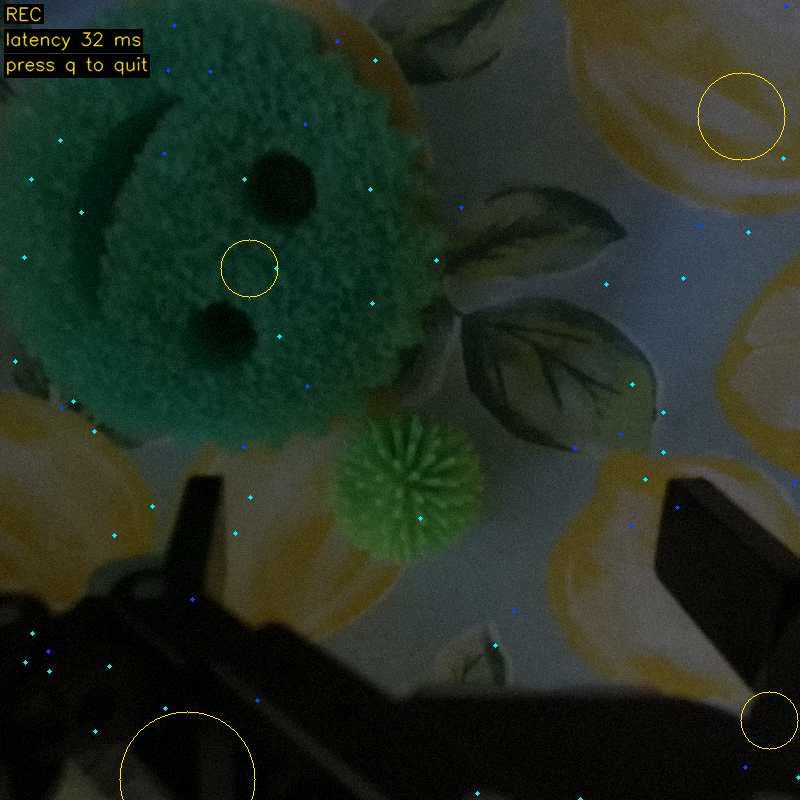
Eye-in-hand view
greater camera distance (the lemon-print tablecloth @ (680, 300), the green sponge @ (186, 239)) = lemon-print tablecloth
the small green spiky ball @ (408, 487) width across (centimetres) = 3.7
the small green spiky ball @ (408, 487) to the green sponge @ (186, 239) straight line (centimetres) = 7.8
